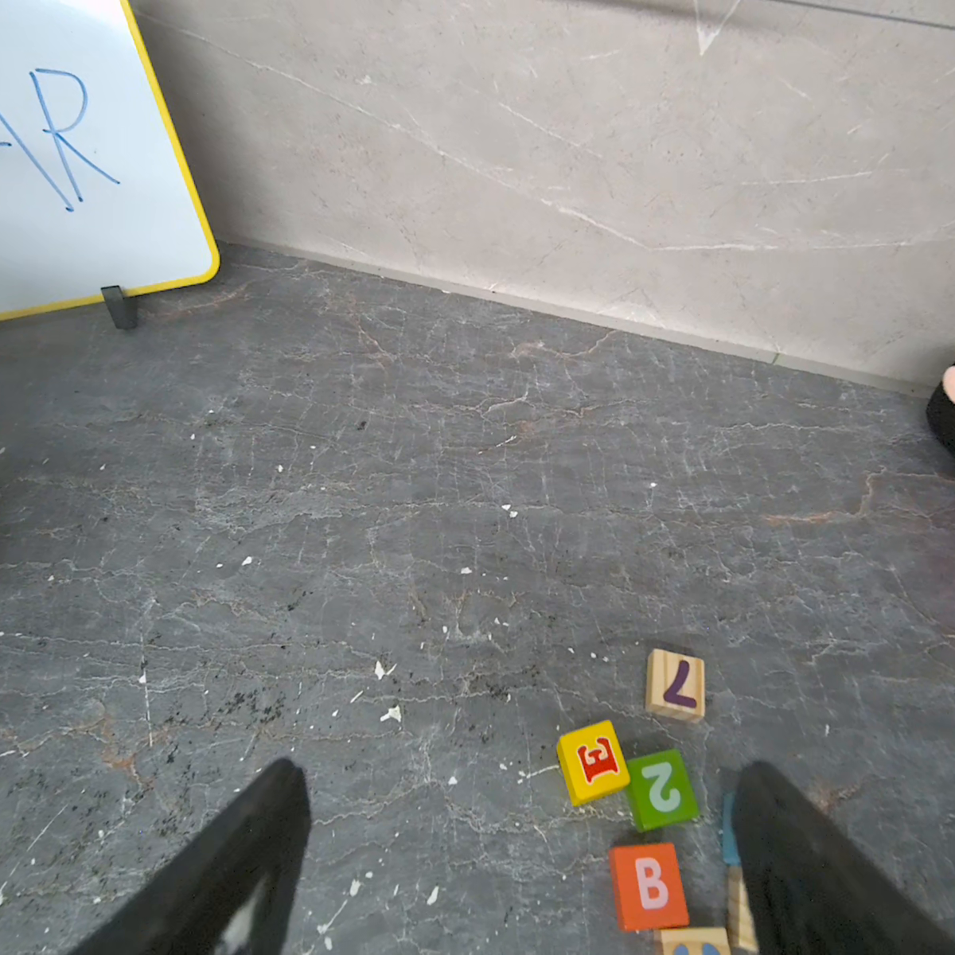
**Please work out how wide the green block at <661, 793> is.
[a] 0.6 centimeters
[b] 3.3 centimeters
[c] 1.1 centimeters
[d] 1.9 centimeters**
b

